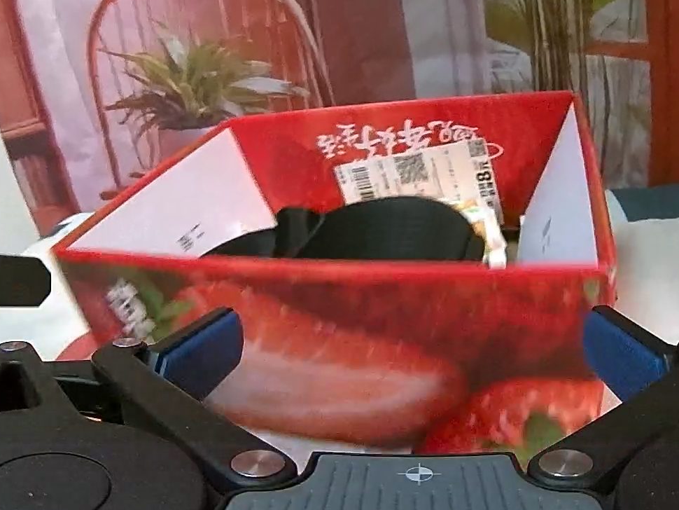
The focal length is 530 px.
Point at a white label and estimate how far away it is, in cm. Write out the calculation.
Pixel: (451, 169)
Edge pixels: (347, 203), (494, 176)
Size in the image = sqrt((494 - 347)**2 + (203 - 176)**2) = 149 px
Actual size ~ 12.9 cm
Depth = focal length * actual size / size in the image = 530 * 12.9 / 149 = 45.9 cm
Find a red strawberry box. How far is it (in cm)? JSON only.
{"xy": [400, 356], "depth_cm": 21.9}
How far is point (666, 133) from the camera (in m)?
0.581
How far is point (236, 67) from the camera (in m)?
0.664
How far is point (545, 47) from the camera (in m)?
0.578
